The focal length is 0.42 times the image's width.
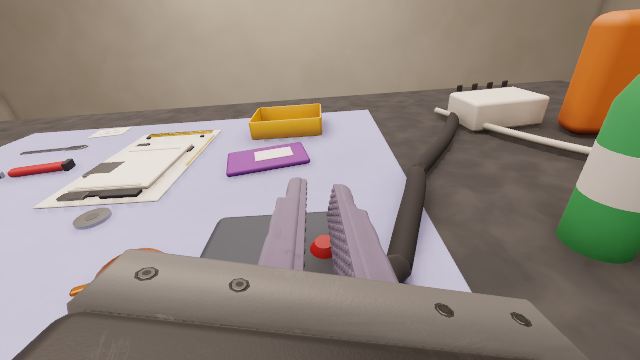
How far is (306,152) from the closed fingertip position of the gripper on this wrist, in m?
0.247

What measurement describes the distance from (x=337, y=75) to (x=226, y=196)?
204.1 cm

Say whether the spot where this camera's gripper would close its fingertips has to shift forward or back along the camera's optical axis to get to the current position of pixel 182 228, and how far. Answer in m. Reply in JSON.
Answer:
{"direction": "forward", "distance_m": 0.107}

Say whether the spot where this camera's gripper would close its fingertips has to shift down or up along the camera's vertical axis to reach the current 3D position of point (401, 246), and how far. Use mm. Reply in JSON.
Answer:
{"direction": "down", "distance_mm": 43}

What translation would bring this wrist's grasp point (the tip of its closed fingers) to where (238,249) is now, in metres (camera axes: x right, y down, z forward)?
(-0.058, 0.040, 0.021)

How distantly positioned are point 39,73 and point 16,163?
248.5 cm

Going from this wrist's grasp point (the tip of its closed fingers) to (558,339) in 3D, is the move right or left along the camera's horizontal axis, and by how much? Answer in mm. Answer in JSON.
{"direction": "right", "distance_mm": 59}

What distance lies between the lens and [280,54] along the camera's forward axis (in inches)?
83.08

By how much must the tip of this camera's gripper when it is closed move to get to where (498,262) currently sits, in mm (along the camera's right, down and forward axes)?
(151, 57, 47)

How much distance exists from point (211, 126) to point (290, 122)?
214mm

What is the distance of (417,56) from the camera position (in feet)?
6.959

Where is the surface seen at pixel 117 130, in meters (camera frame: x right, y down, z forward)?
(-0.448, -0.109, 0.616)

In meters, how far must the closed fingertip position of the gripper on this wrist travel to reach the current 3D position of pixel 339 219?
0.051

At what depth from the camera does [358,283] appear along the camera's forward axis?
73 millimetres

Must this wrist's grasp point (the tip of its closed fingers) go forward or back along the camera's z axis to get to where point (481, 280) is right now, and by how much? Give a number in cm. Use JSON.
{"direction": "forward", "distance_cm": 3.3}

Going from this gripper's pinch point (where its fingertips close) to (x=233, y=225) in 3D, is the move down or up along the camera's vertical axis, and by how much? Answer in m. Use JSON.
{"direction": "down", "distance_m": 0.026}

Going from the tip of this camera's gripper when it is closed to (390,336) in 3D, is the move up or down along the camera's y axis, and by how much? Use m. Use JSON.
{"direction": "down", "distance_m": 0.021}

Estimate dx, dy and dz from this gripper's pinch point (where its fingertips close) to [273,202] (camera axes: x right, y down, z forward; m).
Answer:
(-0.052, 0.014, 0.138)

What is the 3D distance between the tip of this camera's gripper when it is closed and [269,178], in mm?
202

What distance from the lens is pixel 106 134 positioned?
1.960 feet
